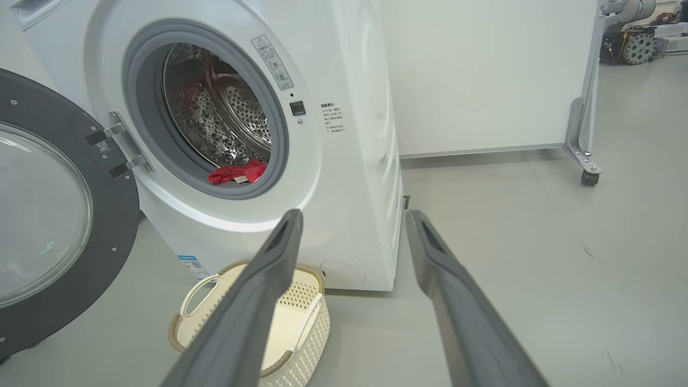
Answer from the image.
Q: Estimate the real-world distance between the basket at (x=309, y=347) and the spot at pixel (x=323, y=328). No need to be exact.
A: 5 cm
Q: how far away is the basket at (x=309, y=347) from the camera in this shot
[a] 48 cm
[b] 82 cm
A: [a] 48 cm
Q: Which has the larger depth value, the spot at pixel (x=195, y=112) or the spot at pixel (x=624, y=112)?
[a] the spot at pixel (x=195, y=112)
[b] the spot at pixel (x=624, y=112)
A: [b] the spot at pixel (x=624, y=112)
Q: Estimate the distance from the camera to the spot at pixel (x=81, y=206).
[a] 45 cm
[b] 94 cm
A: [a] 45 cm
Q: please estimate depth for the spot at pixel (x=323, y=328)
[a] 52 cm
[b] 91 cm
A: [a] 52 cm
Q: Is the spot at pixel (x=229, y=320) further back in the scene than the spot at pixel (x=185, y=204)?
[a] Yes
[b] No
A: [b] No
Q: Please report the distance between the lens and the spot at pixel (x=284, y=344).
[a] 94 cm
[b] 59 cm
A: [b] 59 cm
Q: how far is the spot at pixel (x=185, y=204) from the spot at pixel (x=229, y=320) in real life
[a] 65 cm
[b] 9 cm
[c] 17 cm
[d] 33 cm
A: [a] 65 cm
